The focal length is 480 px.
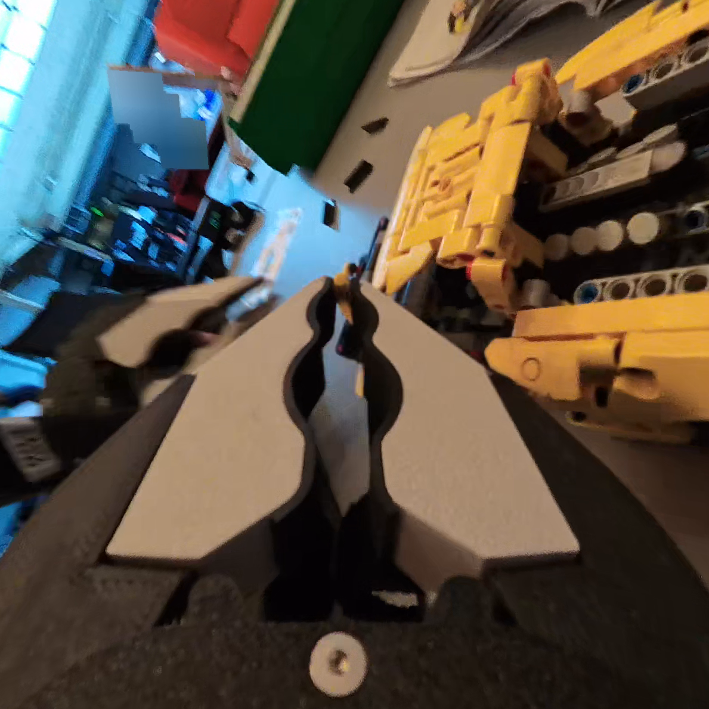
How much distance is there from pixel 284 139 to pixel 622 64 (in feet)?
1.479

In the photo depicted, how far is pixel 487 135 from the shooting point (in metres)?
0.147

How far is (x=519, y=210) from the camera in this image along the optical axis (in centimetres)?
14.5

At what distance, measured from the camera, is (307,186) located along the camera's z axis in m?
0.562

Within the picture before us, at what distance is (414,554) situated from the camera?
0.072 metres

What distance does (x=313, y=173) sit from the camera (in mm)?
570

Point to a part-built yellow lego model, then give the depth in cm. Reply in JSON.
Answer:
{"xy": [705, 318], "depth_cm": 9.2}

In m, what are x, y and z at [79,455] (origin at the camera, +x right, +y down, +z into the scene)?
(-0.159, 0.057, 0.279)

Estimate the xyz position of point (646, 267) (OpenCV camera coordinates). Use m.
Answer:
(0.074, -0.023, 0.122)

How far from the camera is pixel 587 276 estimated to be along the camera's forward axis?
0.444ft

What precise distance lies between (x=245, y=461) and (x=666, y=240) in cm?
10.8

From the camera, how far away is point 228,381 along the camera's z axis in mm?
94

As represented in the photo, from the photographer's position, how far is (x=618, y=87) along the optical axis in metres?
0.136
